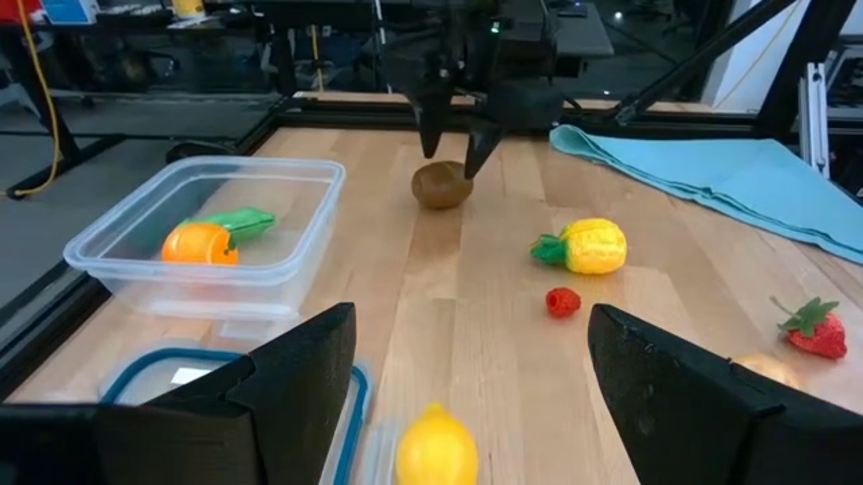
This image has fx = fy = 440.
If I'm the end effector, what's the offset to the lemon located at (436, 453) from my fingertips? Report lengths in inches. 0.4 inches to the left, 4.3 inches down, 2.6 inches forward
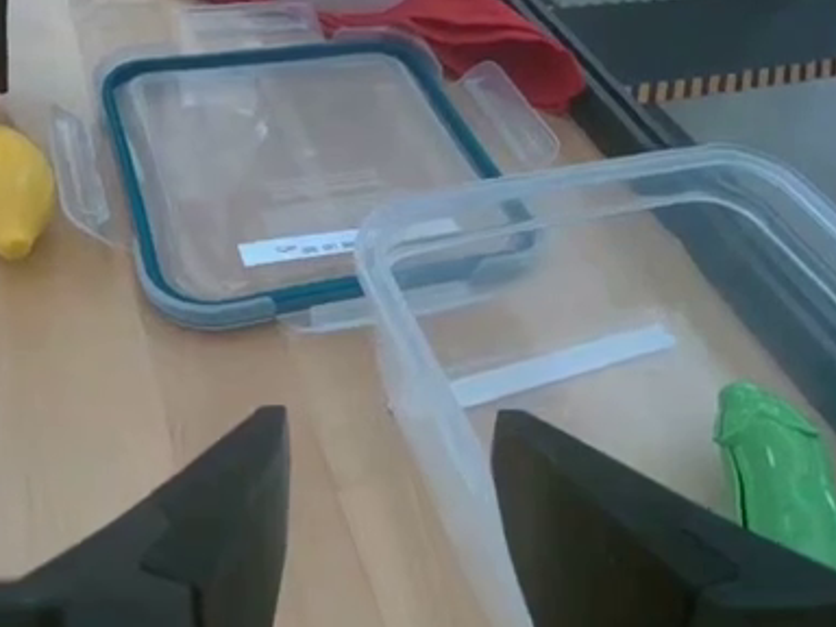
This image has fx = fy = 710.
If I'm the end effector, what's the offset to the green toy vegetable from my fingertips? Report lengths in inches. 5.1 inches to the right, 2.5 inches down, 3.3 inches forward
